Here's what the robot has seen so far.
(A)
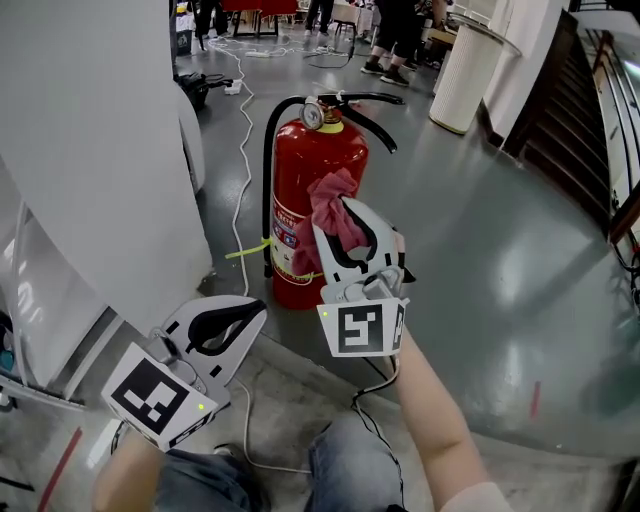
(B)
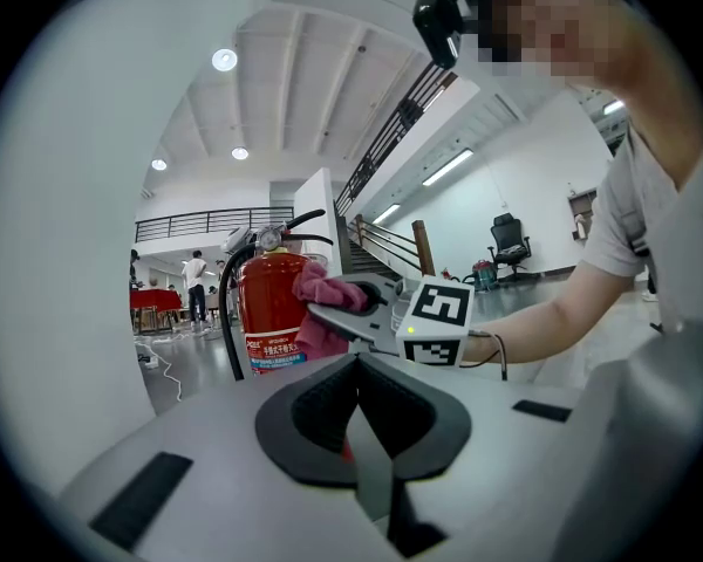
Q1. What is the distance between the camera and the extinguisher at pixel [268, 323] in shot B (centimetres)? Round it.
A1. Roughly 22 centimeters.

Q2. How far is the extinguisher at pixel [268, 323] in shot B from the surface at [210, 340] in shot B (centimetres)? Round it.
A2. Just about 223 centimeters.

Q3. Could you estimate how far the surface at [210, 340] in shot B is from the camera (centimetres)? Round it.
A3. Maybe 171 centimeters.

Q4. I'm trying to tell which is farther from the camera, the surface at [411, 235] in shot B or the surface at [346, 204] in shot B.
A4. The surface at [346, 204] in shot B is further.

